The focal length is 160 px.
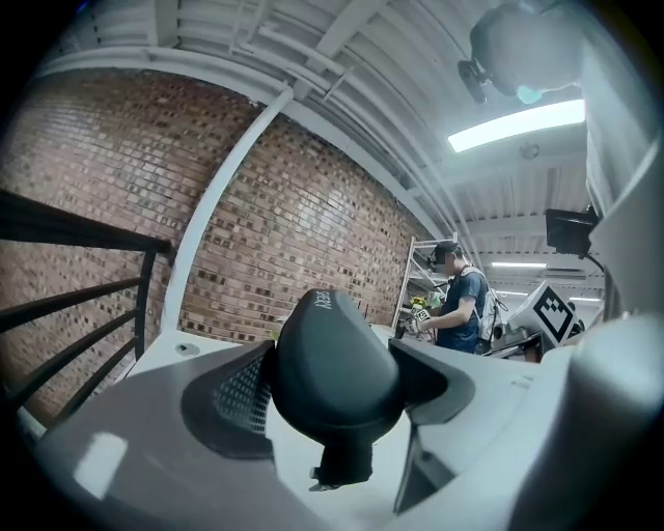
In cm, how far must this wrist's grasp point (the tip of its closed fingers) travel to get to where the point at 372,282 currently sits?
158.8

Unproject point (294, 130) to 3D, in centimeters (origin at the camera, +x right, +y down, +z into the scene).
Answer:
(-33.1, -117.3, 111.1)

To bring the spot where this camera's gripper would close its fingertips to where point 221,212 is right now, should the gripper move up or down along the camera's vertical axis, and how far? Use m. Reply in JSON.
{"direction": "up", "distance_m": 0.393}

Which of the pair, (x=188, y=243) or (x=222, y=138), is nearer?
(x=188, y=243)

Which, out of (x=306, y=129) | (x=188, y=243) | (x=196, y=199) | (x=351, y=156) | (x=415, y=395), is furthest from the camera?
(x=351, y=156)

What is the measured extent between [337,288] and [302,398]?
4.386ft

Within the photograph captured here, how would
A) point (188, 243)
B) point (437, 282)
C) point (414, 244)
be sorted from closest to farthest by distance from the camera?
point (188, 243)
point (437, 282)
point (414, 244)

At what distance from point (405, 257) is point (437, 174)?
108.6cm

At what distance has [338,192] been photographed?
4.497 ft

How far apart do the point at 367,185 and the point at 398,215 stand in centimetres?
59.9

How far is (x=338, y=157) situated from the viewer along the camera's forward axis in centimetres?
136.2

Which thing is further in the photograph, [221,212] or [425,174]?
[425,174]

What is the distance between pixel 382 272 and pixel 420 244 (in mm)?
711

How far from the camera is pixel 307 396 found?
6.3cm

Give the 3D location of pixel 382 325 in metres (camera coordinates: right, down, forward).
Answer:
(0.586, 0.721, 1.705)

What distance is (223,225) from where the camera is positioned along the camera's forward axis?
898 mm

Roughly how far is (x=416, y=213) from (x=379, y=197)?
0.827m

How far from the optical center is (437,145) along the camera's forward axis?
4.544 feet

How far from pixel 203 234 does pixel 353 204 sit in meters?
1.268

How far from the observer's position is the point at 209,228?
848 millimetres

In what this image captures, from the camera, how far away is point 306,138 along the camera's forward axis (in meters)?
1.178

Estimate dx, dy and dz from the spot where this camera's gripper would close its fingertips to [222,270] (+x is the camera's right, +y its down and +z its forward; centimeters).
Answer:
(-72.3, -0.8, 79.4)

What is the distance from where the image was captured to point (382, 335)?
117.8cm

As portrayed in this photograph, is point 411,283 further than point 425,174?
Yes

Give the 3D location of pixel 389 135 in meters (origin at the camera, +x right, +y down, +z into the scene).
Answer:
(0.557, -1.240, 1.214)

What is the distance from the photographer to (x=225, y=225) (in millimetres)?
904

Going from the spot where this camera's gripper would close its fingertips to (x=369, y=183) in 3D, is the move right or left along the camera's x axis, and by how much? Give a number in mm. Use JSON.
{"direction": "right", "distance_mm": 408}
